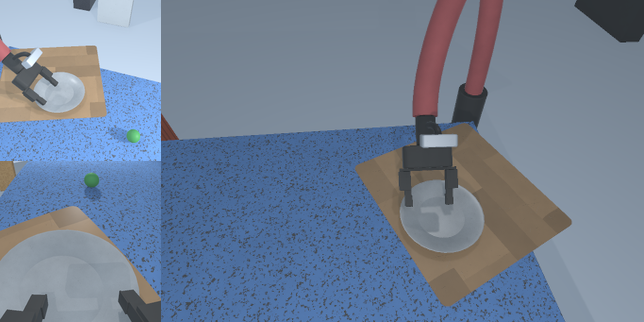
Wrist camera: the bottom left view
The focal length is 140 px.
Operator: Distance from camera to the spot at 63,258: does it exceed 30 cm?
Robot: no
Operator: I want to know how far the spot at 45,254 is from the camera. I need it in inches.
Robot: 7.0 in
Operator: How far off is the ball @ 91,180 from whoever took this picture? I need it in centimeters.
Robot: 31.1 cm
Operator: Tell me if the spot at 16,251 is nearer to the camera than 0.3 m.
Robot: yes
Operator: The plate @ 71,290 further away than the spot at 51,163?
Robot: no
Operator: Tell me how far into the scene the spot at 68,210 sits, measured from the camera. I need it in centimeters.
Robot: 26.2 cm
